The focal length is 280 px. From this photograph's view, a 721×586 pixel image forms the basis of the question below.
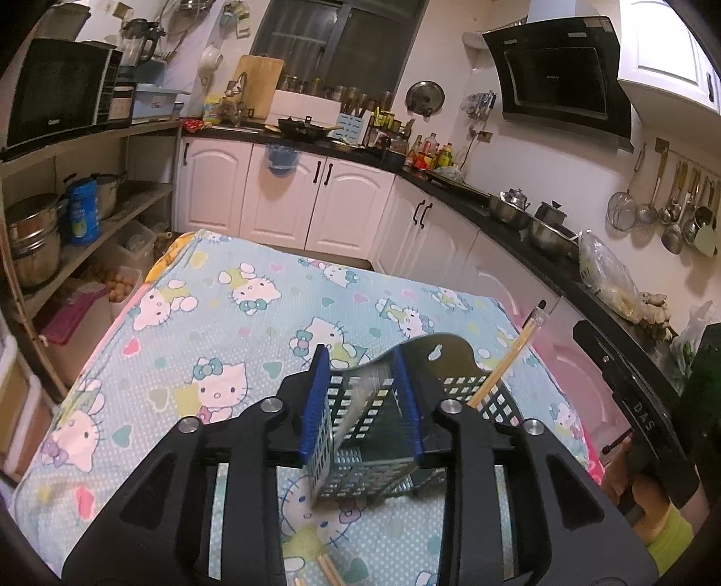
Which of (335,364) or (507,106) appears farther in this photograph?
(507,106)

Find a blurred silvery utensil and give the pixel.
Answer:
[361,401]

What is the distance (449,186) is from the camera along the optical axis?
1.152 metres

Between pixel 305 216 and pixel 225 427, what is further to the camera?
pixel 305 216

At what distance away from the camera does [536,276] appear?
24.25 inches

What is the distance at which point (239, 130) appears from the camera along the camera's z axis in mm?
1194

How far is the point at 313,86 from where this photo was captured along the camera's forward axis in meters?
1.586

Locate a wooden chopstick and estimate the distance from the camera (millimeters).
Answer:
[500, 365], 238 millimeters

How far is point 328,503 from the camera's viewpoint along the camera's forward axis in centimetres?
19.8

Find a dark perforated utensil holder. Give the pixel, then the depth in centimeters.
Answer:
[361, 451], 25.5 centimeters

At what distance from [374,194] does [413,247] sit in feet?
1.543

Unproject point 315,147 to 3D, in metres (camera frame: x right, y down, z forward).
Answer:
(-0.235, -0.742, 1.323)

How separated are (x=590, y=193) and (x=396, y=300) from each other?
3.560ft

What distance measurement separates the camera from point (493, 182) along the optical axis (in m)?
1.474

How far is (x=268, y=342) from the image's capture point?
0.353 metres

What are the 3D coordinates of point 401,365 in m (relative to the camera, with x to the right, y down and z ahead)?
(0.016, 0.030, 0.105)

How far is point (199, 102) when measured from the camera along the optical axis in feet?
4.324

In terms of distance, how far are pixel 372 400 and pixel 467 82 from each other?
241.4 cm

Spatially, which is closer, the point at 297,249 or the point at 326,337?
the point at 326,337

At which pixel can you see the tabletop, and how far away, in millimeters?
(203,325), 336 millimeters

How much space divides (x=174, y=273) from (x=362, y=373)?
1.244ft
